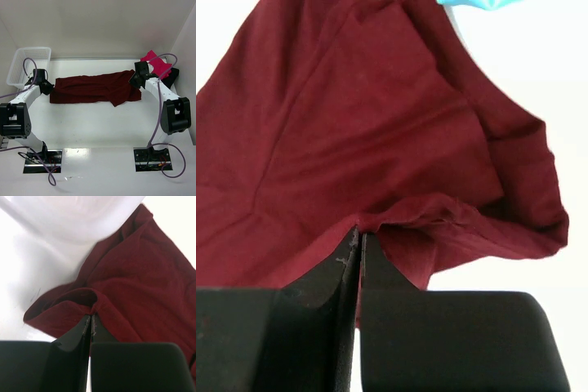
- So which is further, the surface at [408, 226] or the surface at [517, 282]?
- The surface at [517, 282].
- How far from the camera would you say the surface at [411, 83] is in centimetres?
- 21.8 centimeters.
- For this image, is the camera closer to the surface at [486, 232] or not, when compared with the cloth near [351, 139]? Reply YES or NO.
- YES.
